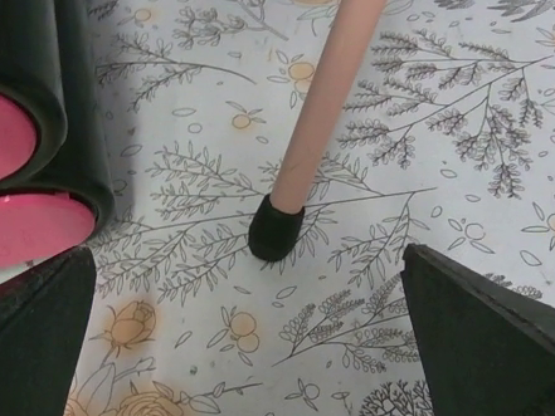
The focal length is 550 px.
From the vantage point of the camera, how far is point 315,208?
0.789 feet

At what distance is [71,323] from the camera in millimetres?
131

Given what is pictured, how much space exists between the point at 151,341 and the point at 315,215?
0.09 meters

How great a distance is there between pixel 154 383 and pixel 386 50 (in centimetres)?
19.4

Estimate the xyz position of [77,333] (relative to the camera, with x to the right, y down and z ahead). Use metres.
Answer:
(-0.051, 0.032, 0.137)

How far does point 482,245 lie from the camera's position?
23.4 cm

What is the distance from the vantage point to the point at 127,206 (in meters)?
0.24

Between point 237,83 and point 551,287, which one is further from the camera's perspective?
point 237,83

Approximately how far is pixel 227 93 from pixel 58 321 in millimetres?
168

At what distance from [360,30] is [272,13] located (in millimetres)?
138

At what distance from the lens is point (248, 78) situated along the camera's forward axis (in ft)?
0.89

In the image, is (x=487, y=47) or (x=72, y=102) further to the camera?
(x=487, y=47)

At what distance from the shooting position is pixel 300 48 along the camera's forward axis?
0.916 ft

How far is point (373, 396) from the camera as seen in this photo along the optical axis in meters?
0.21

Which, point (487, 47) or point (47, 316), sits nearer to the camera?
point (47, 316)

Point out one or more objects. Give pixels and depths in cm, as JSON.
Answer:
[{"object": "pink tripod leg", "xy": [341, 60], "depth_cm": 17.1}]

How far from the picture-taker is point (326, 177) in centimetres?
24.7

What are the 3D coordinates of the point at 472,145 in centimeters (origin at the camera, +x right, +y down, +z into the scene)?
(9.0, -2.9, 25.5)
